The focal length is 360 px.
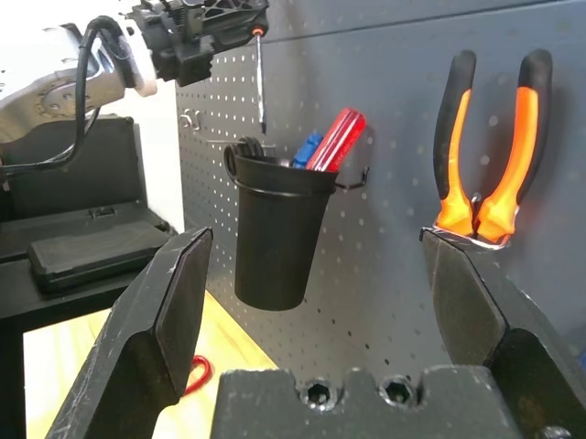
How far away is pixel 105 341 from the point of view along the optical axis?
76 mm

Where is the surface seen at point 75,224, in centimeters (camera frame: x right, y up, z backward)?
(-75.5, -2.5, -127.1)

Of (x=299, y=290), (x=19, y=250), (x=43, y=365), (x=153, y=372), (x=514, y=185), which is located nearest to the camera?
(x=153, y=372)

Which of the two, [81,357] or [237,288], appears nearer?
[237,288]

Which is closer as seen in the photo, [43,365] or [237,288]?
[237,288]

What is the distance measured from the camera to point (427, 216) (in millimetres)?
274

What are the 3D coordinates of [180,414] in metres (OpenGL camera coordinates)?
(-0.130, -0.235, -0.429)

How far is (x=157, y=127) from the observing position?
3.851 ft

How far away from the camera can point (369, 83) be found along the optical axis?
0.298 meters

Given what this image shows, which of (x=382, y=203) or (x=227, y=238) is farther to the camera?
(x=227, y=238)

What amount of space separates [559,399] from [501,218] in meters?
0.168

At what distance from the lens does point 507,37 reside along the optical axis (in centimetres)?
21.2

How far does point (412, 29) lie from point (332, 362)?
0.330m

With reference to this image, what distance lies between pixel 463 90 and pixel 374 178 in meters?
0.122

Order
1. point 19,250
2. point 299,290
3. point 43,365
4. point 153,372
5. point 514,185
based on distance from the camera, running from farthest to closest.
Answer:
1. point 19,250
2. point 43,365
3. point 299,290
4. point 514,185
5. point 153,372

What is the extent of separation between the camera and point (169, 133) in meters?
1.087

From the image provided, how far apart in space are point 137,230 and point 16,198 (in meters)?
0.513

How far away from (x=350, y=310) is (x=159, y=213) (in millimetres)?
1131

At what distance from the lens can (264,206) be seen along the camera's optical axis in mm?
271

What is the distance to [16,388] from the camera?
2.616 ft

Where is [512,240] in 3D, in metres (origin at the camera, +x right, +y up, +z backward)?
(0.139, -0.014, -0.227)

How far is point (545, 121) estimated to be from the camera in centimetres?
18.8

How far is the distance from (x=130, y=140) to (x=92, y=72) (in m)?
1.260
